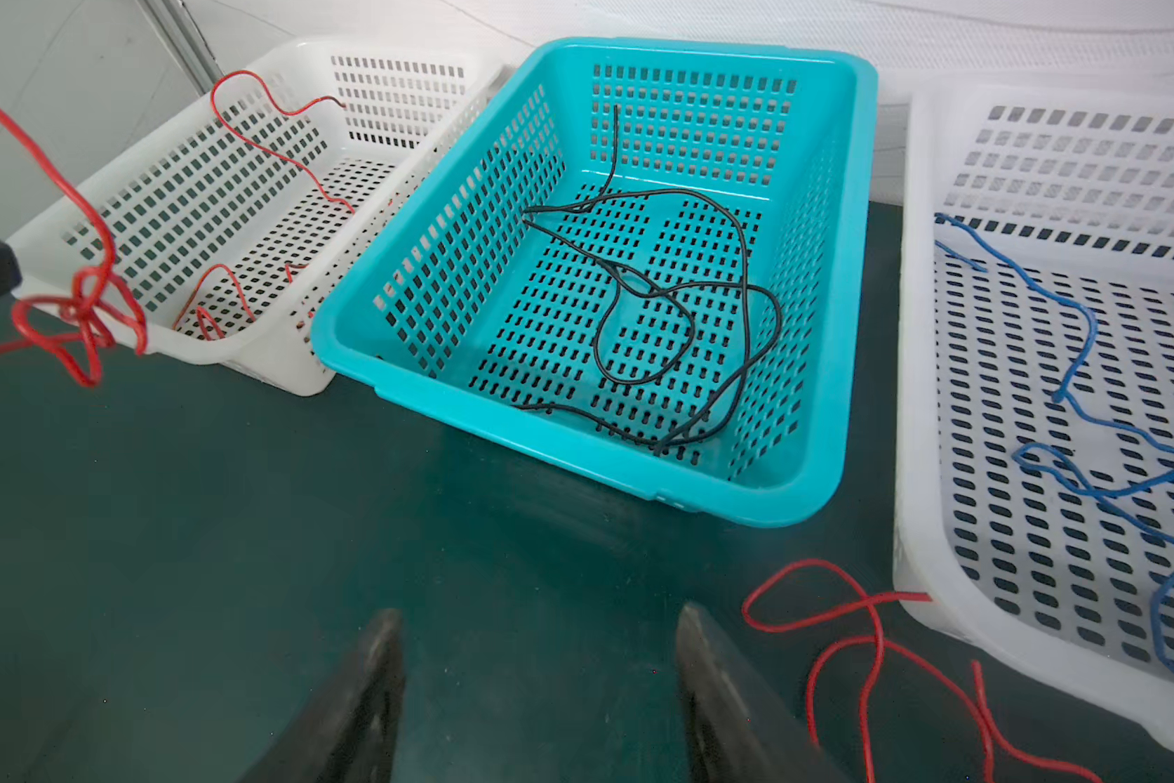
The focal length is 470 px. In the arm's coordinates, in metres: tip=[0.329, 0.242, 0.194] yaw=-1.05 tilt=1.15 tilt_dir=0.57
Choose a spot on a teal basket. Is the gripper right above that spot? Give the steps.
Teal basket: pixel (461, 317)
Spot straight below the gripper: (579, 713)
Error right in the picture ≈ -0.071 m
Error up in the picture ≈ 0.228 m
Picture right, in the arm's axes = (cos(yaw), sin(yaw)) = (cos(-1.05), sin(-1.05)) = (0.498, -0.867)
Picture up, in the arm's axes = (-sin(yaw), cos(yaw)) = (0.867, 0.498)
Move = error right · picture right + error up · picture up = -0.071 · (0.498, -0.867) + 0.228 · (0.867, 0.498) = (0.162, 0.175) m
New position = tip + move = (0.329, 0.242) + (0.162, 0.175) = (0.491, 0.417) m
Length of the move = √(0.162² + 0.175²) = 0.238 m
Lined up (within 0.02 m)? 0.238 ≥ 0.02, so no
